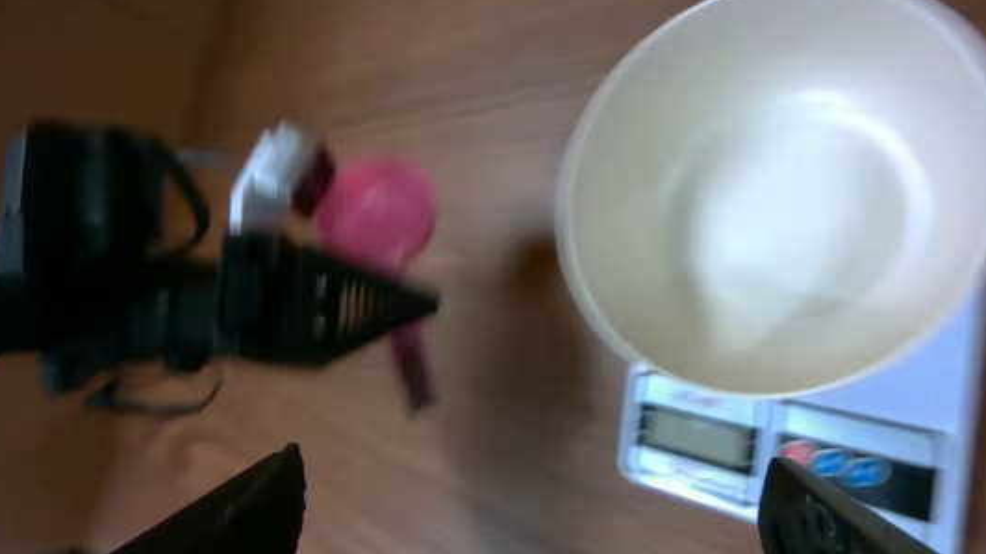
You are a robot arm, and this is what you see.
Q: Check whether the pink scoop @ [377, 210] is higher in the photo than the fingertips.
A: yes
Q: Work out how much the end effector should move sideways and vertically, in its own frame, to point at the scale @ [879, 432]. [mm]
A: right by 150 millimeters, then down by 103 millimeters
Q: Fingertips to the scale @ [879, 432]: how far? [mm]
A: about 227 millimeters
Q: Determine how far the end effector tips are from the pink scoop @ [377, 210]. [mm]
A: about 284 millimeters
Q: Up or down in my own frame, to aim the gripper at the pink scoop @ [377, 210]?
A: down
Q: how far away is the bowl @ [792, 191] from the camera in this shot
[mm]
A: about 287 millimeters
